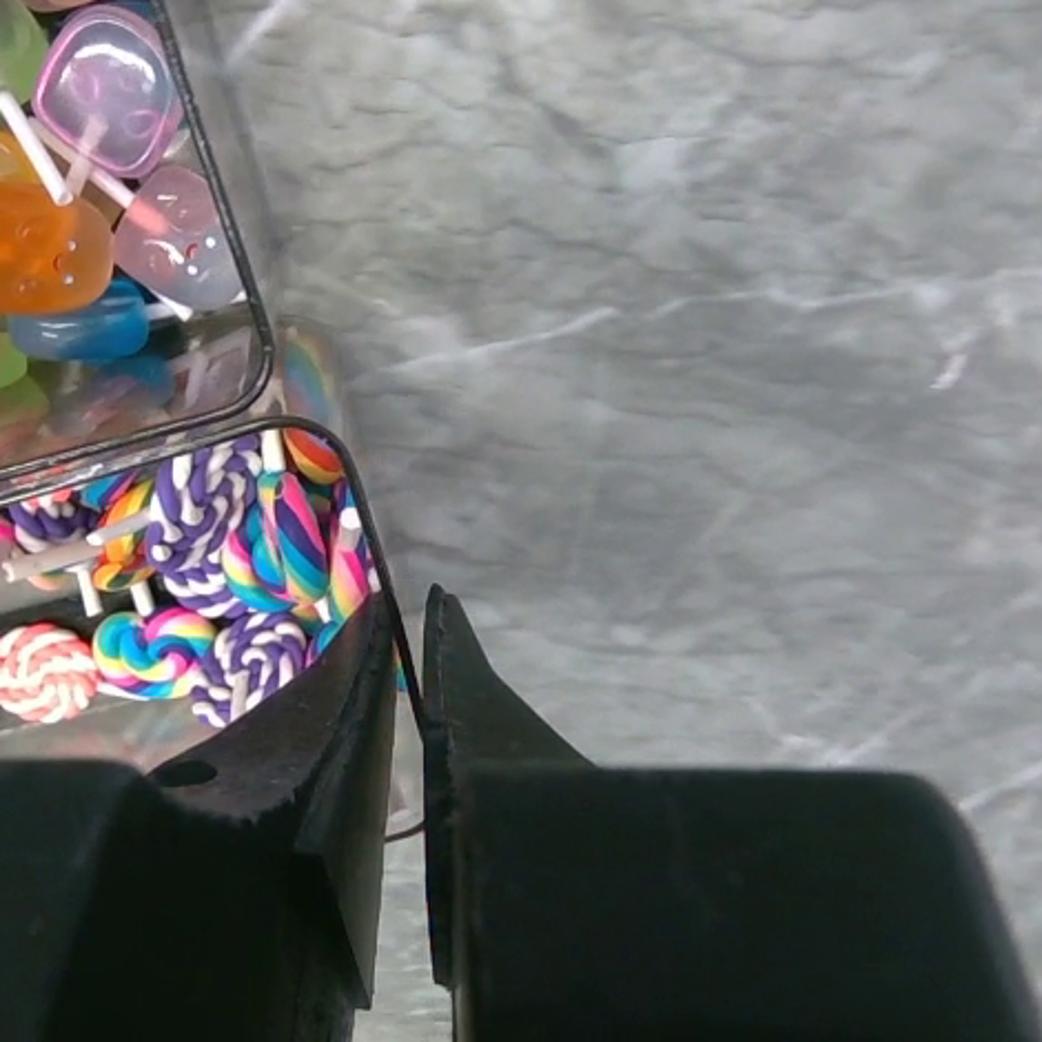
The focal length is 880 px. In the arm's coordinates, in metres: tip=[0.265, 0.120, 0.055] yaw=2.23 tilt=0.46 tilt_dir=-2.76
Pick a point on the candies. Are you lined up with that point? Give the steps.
Candies: pixel (213, 566)
Where the gripper would land: (392, 502)
Error right in the image ≈ -0.037 m
Error up in the image ≈ -0.003 m
Image right, in the arm's axes = (cos(yaw), sin(yaw)) = (cos(2.23), sin(2.23)) = (-0.612, 0.790)
Image up, in the arm's axes = (-sin(yaw), cos(yaw)) = (-0.790, -0.612)
Move = error right · image right + error up · image up = -0.037 · (-0.612, 0.790) + (-0.003) · (-0.790, -0.612) = (0.025, -0.027) m
New position = tip + move = (0.265, 0.120) + (0.025, -0.027) = (0.290, 0.093) m
Length of the move = √(0.025² + (-0.027)²) = 0.037 m
Lined up (within 0.02 m)? 0.037 ≥ 0.02, so no
